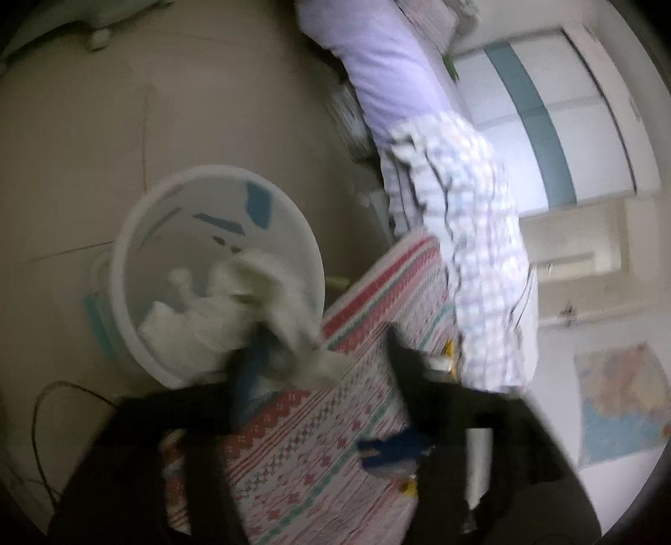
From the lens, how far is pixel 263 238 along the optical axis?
0.266 meters

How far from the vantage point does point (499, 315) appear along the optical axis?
423 millimetres

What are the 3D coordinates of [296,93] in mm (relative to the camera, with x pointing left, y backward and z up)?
(92, -707, 555)

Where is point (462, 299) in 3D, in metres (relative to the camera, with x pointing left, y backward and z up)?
(-0.257, -0.431, -0.066)

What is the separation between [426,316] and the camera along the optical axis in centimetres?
40.6

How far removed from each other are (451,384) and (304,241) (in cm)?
19.0

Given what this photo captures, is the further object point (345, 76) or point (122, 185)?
point (345, 76)

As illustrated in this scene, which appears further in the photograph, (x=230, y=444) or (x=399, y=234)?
(x=399, y=234)

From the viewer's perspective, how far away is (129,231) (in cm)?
12.7

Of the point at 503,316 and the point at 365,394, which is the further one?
the point at 503,316

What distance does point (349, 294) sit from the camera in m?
0.288

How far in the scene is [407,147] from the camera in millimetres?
433

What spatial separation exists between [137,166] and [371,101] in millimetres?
536

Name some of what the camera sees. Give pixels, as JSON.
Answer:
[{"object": "white wad", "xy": [289, 336]}, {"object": "floor", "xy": [105, 126]}]

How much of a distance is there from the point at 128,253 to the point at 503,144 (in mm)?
2580

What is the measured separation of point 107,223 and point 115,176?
89mm

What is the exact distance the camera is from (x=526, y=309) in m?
0.438

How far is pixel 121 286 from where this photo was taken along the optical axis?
0.121 meters
